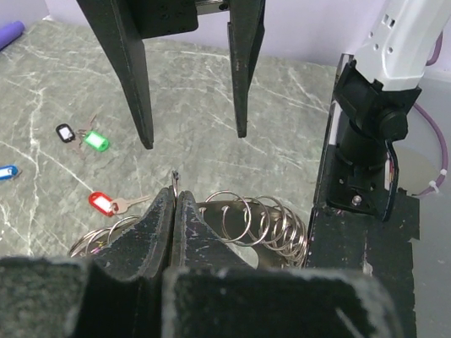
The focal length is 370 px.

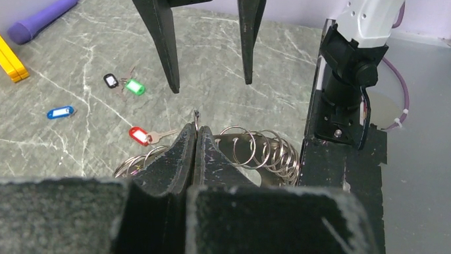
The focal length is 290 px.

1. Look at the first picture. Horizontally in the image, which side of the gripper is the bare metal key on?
left
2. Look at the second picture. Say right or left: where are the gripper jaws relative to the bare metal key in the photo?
right
